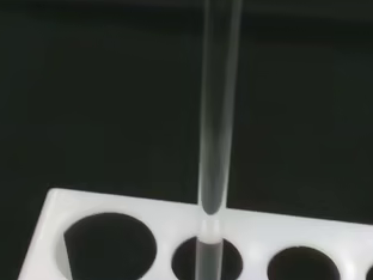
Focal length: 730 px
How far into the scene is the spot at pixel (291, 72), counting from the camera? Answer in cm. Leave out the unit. 40.6
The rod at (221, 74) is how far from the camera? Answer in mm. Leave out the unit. 183
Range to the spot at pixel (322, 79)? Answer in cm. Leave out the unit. 40.2
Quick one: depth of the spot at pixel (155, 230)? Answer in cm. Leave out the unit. 22.2
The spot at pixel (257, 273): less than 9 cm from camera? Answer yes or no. no
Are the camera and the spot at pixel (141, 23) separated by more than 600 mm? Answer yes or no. no
